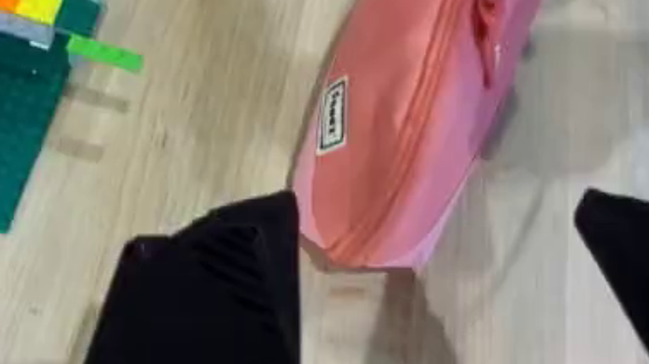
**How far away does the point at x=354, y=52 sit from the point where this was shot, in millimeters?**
315 mm

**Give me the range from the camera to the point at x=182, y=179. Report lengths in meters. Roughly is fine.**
0.31 m

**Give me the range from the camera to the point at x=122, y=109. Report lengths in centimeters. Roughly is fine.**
32 cm

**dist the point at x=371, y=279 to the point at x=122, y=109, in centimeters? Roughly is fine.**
16 cm

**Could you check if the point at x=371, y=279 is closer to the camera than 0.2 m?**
No

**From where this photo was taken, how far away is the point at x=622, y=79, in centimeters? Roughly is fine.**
43 cm

